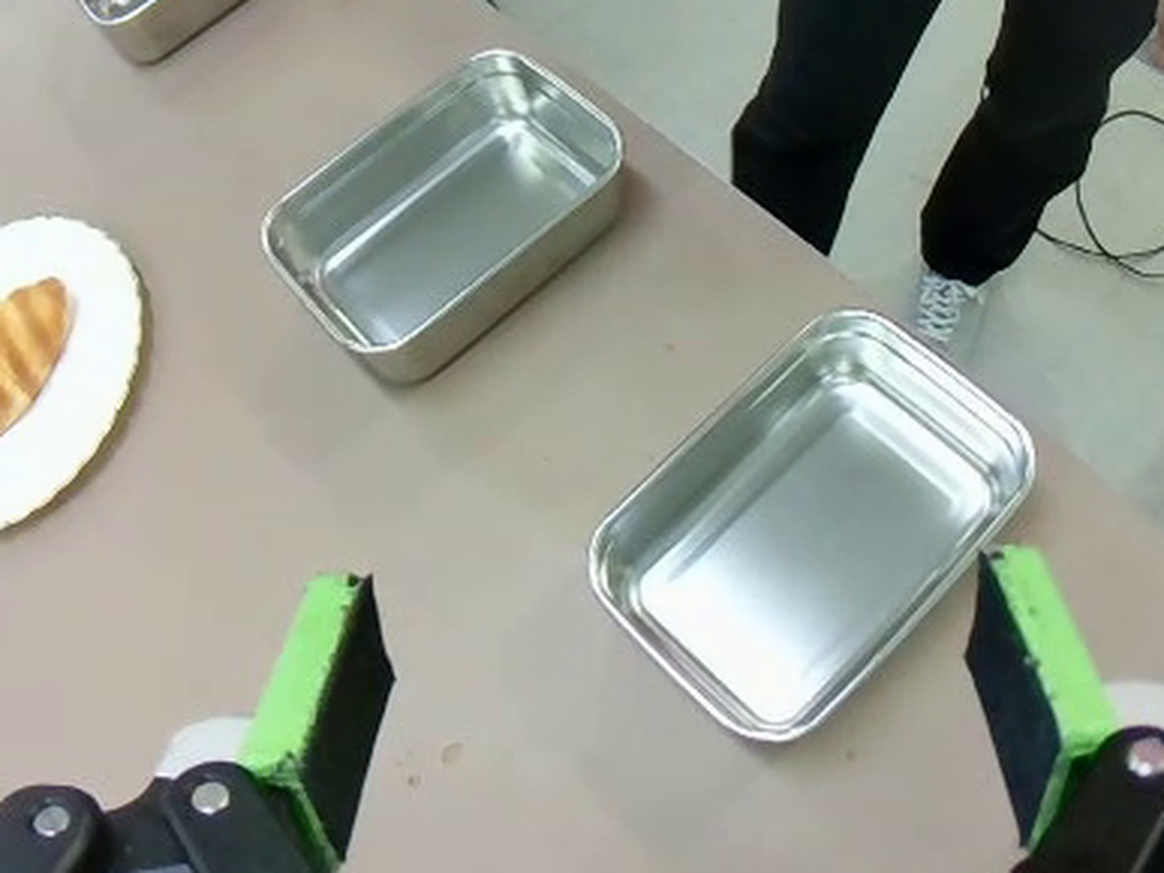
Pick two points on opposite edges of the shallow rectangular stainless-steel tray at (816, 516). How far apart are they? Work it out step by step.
True size: about 18.8 cm
Edges: (667, 666), (958, 375)
Size in pixels = sqrt((958 - 667)^2 + (666 - 375)^2) = 412 px
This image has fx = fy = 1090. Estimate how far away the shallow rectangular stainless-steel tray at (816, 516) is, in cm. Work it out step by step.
Depth = focal length * true size / size in pixels = 1090 * 18.8 / 412 = 49.7 cm
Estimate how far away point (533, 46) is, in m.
0.69
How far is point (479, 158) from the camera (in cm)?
64.4
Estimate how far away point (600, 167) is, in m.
0.60
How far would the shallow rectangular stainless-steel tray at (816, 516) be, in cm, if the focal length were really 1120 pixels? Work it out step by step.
Depth = focal length * true size / size in pixels = 1120 * 18.8 / 412 = 51.1 cm
